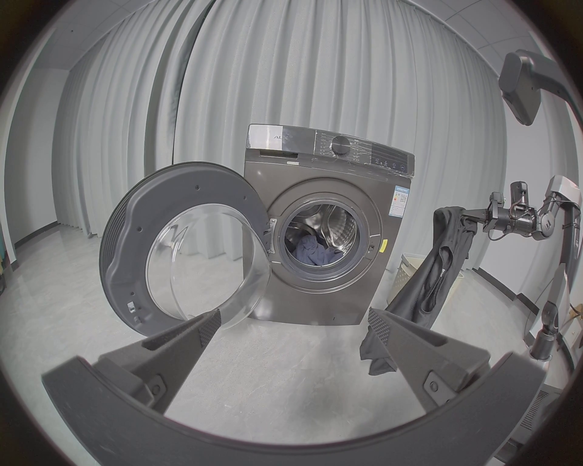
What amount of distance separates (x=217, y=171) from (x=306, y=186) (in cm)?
29.2

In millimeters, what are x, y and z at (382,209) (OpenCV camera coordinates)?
(326, -81, 512)

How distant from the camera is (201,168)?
0.267m

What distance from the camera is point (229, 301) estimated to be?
0.422 m

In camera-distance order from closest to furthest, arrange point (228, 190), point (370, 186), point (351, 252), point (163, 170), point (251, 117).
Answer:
1. point (163, 170)
2. point (228, 190)
3. point (370, 186)
4. point (351, 252)
5. point (251, 117)

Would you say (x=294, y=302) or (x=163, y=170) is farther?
(x=294, y=302)

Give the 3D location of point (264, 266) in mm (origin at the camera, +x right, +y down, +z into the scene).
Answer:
(-71, 91, 410)

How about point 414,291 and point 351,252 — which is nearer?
point 414,291

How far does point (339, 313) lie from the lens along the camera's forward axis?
0.679 metres

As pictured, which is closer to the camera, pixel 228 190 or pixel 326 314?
pixel 228 190

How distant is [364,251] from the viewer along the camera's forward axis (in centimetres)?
57.6

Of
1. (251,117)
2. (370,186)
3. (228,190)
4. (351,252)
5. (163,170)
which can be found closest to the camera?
(163,170)

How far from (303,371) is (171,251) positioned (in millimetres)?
634

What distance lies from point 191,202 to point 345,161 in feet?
1.432

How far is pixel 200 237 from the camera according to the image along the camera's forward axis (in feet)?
0.968

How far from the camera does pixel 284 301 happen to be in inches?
25.77

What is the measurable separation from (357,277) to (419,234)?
1.028 metres

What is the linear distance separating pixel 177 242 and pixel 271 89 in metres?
1.057

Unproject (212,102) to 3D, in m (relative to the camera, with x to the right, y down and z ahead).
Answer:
(-0.518, -0.858, 0.786)

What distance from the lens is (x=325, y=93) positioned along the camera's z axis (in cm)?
80.9

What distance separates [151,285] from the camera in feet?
0.739

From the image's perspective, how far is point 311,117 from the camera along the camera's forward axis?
0.914 metres

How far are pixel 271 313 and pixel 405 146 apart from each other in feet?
4.550
